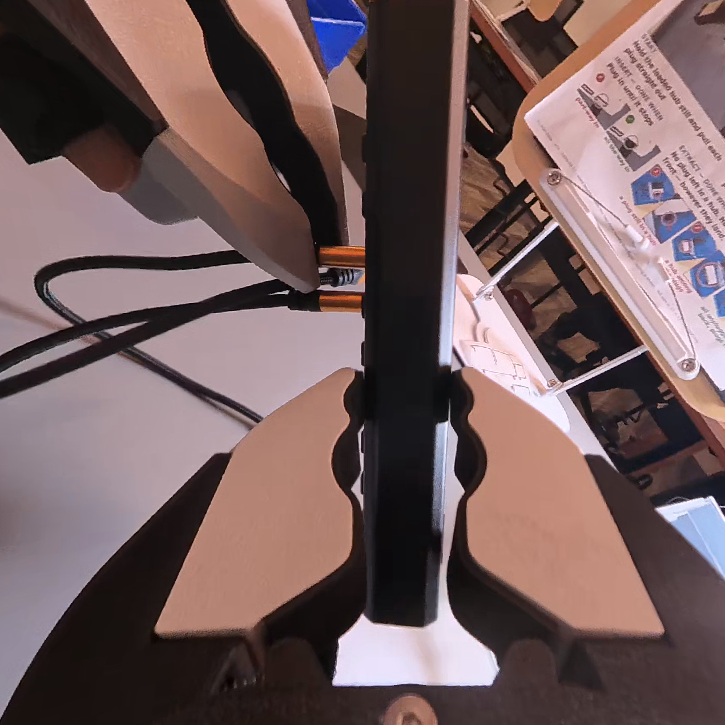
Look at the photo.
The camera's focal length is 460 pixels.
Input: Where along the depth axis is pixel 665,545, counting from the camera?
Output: 67 mm.
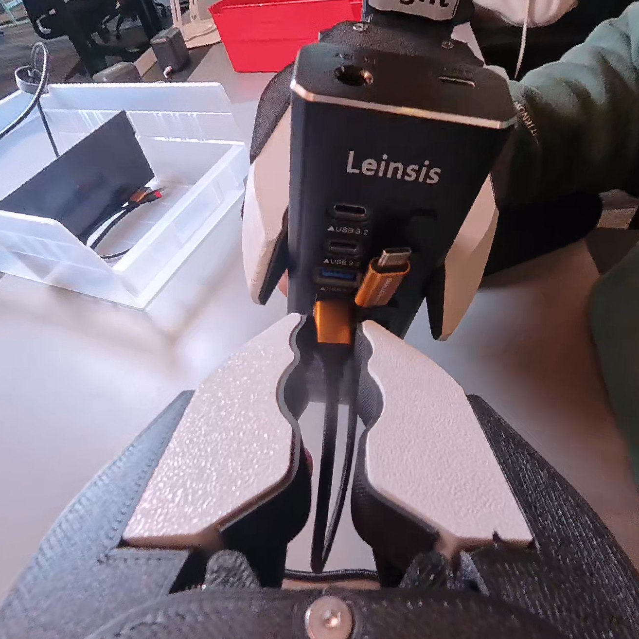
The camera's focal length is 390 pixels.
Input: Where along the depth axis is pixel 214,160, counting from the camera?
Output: 452 mm.
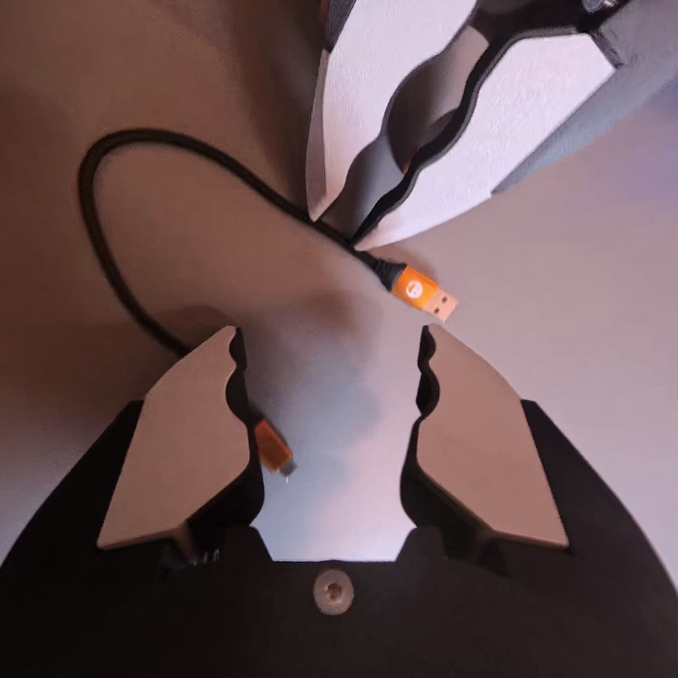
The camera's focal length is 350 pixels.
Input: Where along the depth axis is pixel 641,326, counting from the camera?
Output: 209 mm.
